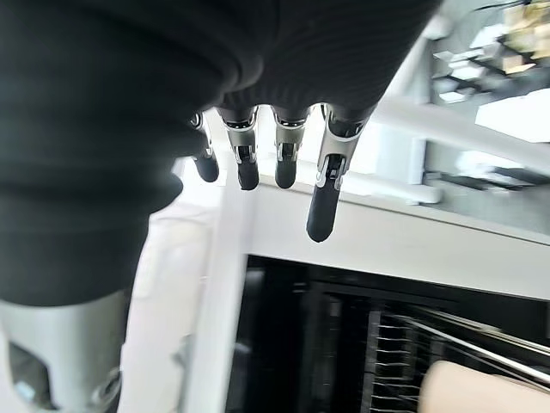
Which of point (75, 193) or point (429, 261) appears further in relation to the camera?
point (429, 261)

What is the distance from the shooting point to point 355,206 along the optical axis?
15.37 inches

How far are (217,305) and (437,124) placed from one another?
0.502m

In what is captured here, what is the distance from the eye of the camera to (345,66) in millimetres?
64

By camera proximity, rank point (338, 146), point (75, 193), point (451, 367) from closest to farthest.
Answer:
point (75, 193), point (338, 146), point (451, 367)

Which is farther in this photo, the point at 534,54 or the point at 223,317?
the point at 534,54

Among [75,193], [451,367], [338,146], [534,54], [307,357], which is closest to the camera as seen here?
[75,193]

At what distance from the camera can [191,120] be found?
5.7 centimetres

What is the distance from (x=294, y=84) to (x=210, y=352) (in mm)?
288

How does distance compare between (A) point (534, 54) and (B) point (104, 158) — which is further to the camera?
(A) point (534, 54)

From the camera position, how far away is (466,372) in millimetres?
244

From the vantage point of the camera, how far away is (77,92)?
0.129 ft

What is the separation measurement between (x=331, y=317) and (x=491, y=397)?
183mm

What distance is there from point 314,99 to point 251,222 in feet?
0.854

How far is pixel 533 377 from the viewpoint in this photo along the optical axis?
0.224 m

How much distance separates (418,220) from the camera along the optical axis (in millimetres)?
419

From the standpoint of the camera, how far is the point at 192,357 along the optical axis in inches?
11.13

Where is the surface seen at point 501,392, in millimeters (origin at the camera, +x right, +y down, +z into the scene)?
(191, 140, 213)

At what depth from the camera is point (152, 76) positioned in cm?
4.4

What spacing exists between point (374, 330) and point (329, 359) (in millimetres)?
78

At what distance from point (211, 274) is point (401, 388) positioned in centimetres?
32.8

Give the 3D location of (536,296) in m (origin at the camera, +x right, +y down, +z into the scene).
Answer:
(0.486, 0.139, 0.475)

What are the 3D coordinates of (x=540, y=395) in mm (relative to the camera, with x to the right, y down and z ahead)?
(209, 134, 197)
